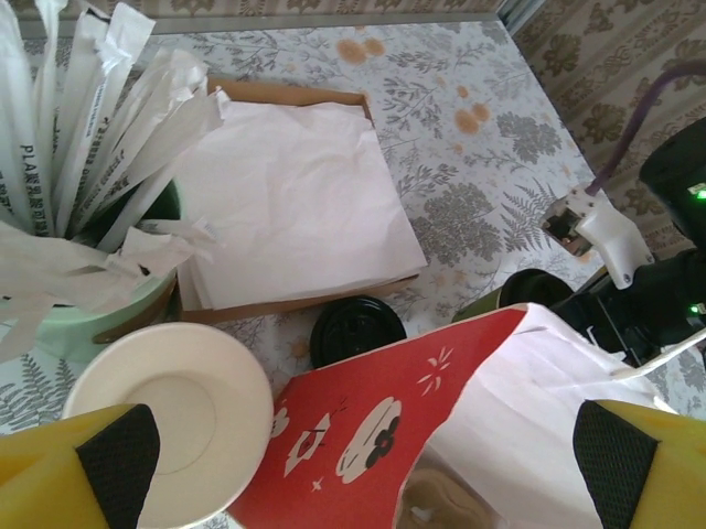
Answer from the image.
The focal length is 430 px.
In camera coordinates, the loose black lid at <355, 328> has a depth of 15 inches.
